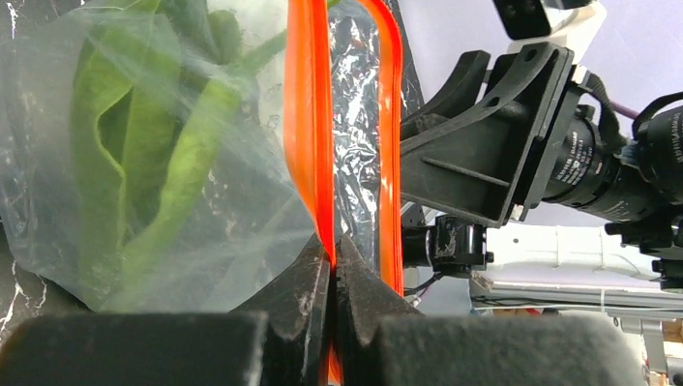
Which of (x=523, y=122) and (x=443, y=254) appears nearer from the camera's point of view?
(x=523, y=122)

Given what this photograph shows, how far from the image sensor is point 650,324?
30.07 inches

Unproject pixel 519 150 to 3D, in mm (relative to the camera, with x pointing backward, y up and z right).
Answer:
(-225, 23, 96)

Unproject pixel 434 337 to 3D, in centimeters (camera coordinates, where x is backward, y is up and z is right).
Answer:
(-3.3, -1.1, 0.7)

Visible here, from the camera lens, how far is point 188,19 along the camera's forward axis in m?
0.172

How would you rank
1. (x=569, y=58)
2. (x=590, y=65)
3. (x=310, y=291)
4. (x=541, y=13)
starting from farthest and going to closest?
(x=590, y=65) > (x=541, y=13) > (x=569, y=58) > (x=310, y=291)

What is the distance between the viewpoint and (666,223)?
0.912 feet

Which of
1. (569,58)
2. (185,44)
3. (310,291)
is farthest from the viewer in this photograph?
(569,58)

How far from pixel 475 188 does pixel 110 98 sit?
19.0cm

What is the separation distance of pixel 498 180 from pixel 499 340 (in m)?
0.210

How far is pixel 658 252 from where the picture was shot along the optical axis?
29.8cm

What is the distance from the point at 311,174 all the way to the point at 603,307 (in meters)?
0.868

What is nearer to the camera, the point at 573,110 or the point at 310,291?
the point at 310,291

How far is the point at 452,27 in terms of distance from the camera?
0.755 metres

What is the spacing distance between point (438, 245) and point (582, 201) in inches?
12.82

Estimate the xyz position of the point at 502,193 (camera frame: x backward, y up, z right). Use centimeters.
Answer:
(-23.0, 0.0, 8.9)

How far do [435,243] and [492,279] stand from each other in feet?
1.112

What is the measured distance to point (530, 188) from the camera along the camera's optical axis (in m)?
0.228

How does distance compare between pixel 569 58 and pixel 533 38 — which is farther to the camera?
pixel 533 38

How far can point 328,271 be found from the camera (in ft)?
0.338

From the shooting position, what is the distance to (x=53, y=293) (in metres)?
0.285

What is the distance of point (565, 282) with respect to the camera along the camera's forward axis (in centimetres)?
81.6

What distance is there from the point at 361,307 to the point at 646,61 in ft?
2.463
